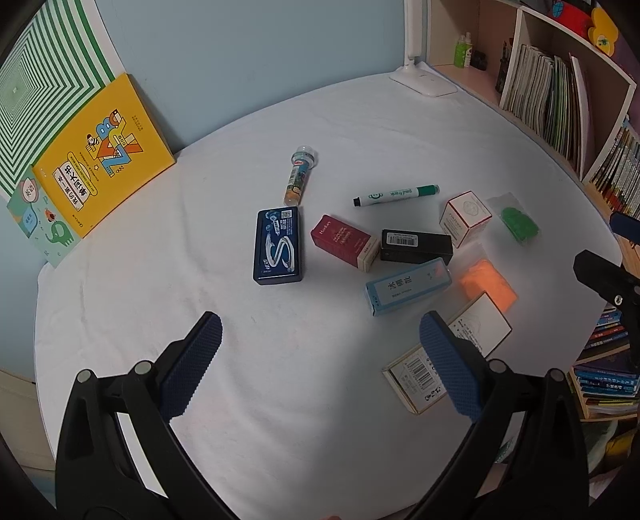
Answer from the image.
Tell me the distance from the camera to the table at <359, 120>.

15.0 inches

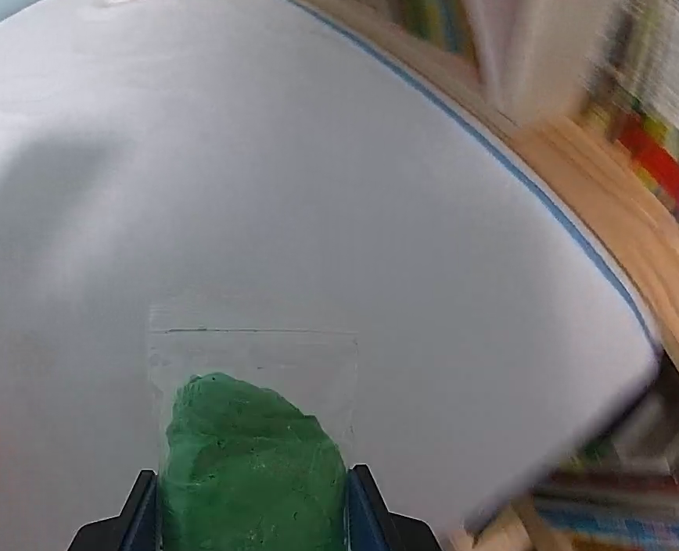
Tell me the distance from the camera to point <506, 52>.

10.0 inches

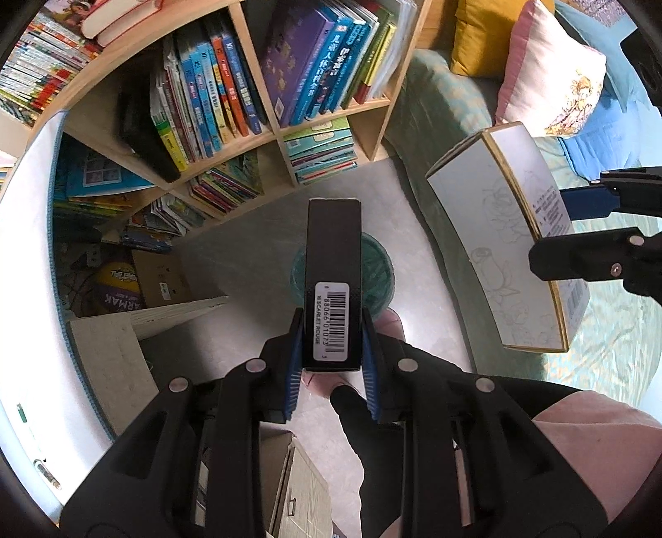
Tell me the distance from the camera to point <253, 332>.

32.2 inches

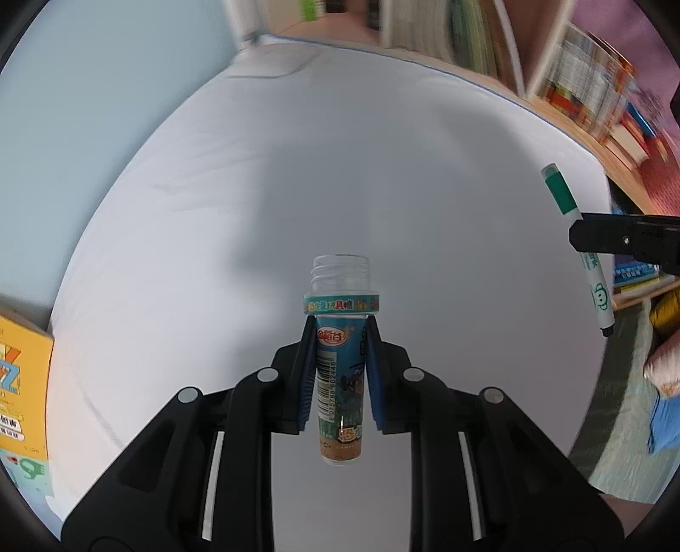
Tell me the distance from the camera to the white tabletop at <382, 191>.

8.8 inches

